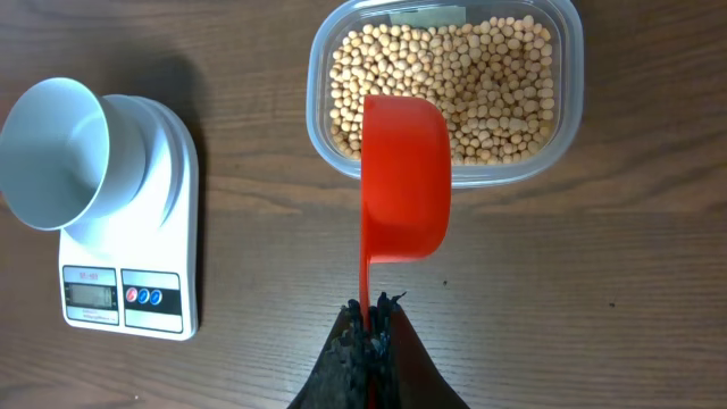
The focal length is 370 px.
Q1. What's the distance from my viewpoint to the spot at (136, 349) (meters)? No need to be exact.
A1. 0.35 m

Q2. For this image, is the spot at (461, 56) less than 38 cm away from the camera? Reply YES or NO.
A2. YES

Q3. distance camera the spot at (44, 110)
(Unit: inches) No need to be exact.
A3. 12 in

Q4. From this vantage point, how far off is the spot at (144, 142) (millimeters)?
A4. 314 mm

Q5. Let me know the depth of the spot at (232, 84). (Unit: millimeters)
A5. 340 mm

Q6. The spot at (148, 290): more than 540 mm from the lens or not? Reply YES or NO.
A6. NO

